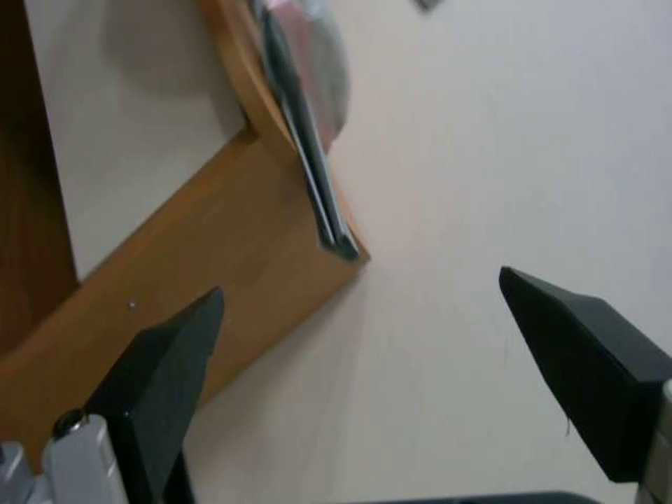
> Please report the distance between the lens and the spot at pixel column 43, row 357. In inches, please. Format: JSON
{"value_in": 10.3}
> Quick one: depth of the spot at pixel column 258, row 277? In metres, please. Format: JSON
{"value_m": 0.357}
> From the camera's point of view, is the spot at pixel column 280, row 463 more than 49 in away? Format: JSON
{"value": false}
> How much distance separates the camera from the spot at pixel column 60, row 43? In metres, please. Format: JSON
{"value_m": 0.302}
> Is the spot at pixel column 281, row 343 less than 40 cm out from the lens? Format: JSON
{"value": false}
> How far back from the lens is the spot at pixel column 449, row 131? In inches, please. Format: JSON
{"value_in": 20.2}
